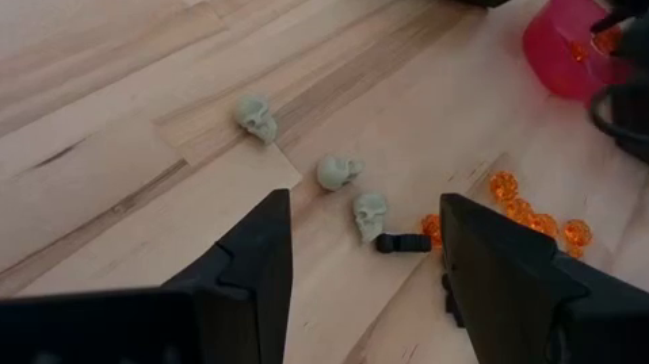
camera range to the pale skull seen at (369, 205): 0.276 meters.
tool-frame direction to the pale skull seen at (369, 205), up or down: Down.
